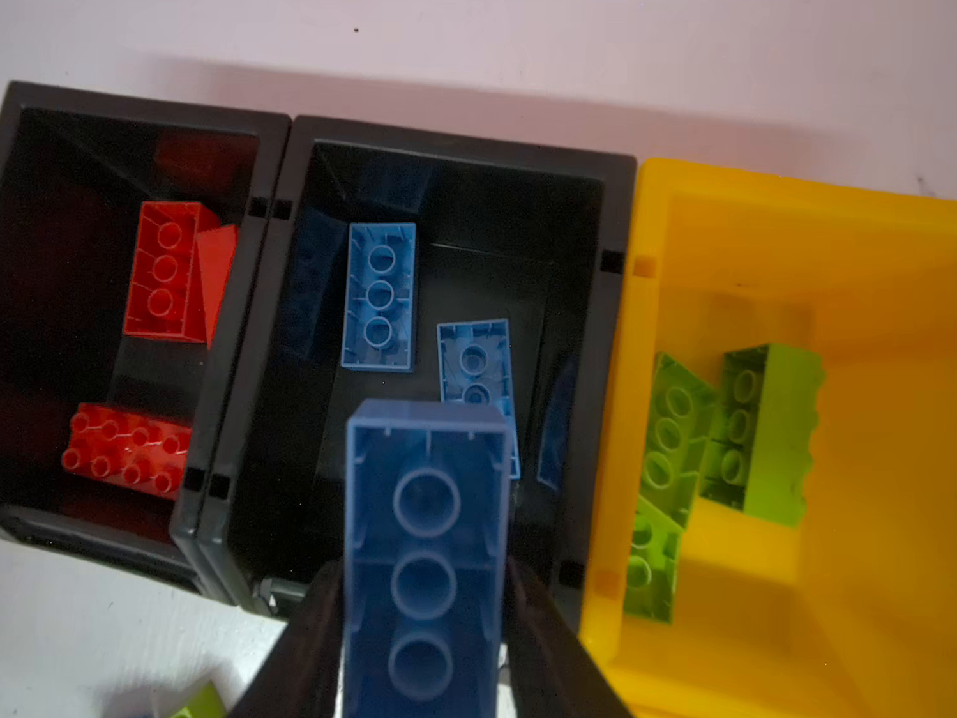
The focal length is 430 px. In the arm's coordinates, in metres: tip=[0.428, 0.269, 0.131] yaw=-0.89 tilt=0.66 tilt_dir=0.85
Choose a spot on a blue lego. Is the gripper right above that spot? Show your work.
Blue lego: at (425, 492)
Where the gripper would land: (414, 587)
Offset right in the picture: about 0.004 m
Offset up in the picture: about 0.020 m
Picture right, in the arm's axes = (cos(yaw), sin(yaw)) = (cos(-0.89), sin(-0.89)) = (0.629, -0.777)
Picture up, in the arm's axes = (-sin(yaw), cos(yaw)) = (0.777, 0.629)
Move = offset right * picture right + offset up * picture up = 0.004 * (0.629, -0.777) + 0.020 * (0.777, 0.629) = (0.018, 0.009) m
Target = tip + move = (0.428, 0.269) + (0.018, 0.009) = (0.446, 0.278) m
Distance to move = sqrt(0.018^2 + 0.009^2) = 0.02012 m
Lined up (within 0.02 m)? 0.02012 >= 0.02, so no
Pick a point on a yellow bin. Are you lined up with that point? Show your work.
Yellow bin: at (904, 559)
Where the gripper would land: (414, 587)
Offset right in the picture: about 0.157 m
Offset up in the picture: about -0.010 m (as if seen from straight overhead; perspective puts the point's pixel above the landing spot)
Picture right, in the arm's axes = (cos(yaw), sin(yaw)) = (cos(-0.89), sin(-0.89)) = (0.629, -0.777)
Picture up, in the arm's axes = (-sin(yaw), cos(yaw)) = (0.777, 0.629)
Move = offset right * picture right + offset up * picture up = 0.157 * (0.629, -0.777) + (-0.010) * (0.777, 0.629) = (0.091, -0.128) m
Target = tip + move = (0.428, 0.269) + (0.091, -0.128) = (0.519, 0.141) m
Distance to move = sqrt(0.091^2 + (-0.128)^2) = 0.157 m
Lined up (within 0.02 m)? 0.157 >= 0.02, so no
